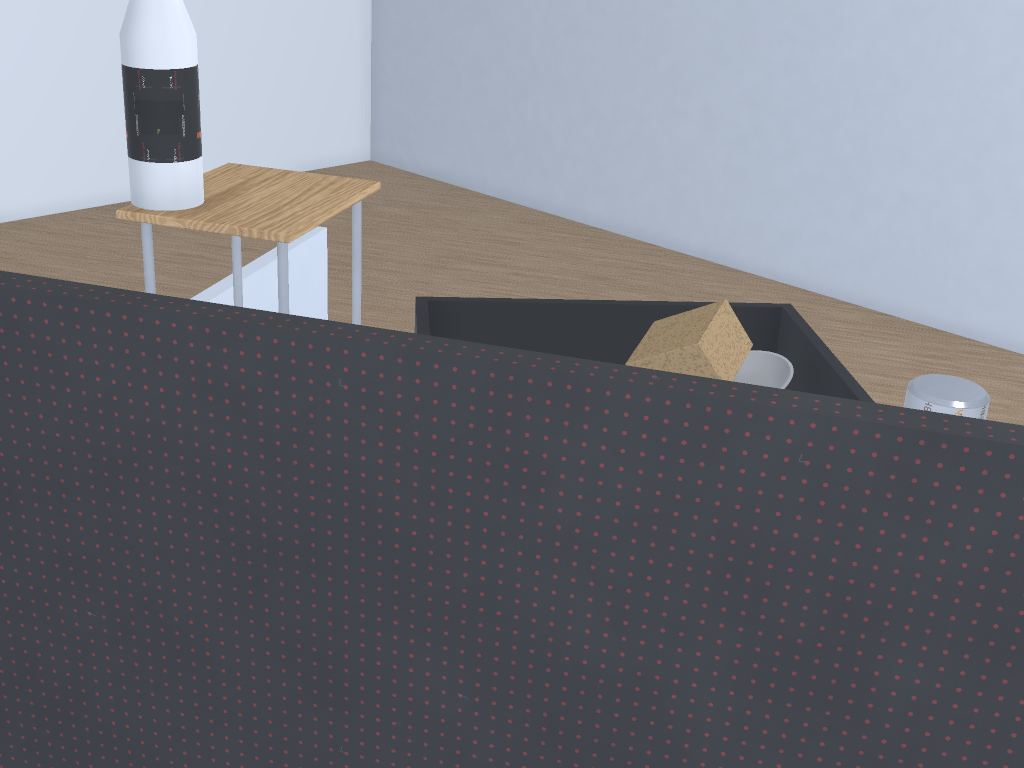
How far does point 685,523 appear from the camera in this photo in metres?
0.531

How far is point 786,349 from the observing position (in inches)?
52.17

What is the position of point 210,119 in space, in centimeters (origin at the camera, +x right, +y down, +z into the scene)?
(-111.7, -98.0, 468.9)

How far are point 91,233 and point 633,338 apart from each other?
3237 millimetres

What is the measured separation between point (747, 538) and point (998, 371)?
3.145m

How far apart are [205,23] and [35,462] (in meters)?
4.245

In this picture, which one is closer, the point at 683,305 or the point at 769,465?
the point at 769,465

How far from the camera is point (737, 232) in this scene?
4120 mm

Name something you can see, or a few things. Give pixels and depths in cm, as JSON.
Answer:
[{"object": "box", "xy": [695, 343], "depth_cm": 113.0}]

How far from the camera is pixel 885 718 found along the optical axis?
0.538 metres

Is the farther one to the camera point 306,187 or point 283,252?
point 306,187

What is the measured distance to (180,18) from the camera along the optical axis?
1003mm

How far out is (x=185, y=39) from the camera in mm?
1005

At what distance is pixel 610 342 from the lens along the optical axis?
4.393 feet

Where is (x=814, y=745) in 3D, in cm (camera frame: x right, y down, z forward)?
(13.2, 15.8, 55.3)

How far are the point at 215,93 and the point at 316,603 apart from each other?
4353 millimetres

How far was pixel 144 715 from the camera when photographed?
2.163ft

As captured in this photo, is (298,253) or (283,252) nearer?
(283,252)
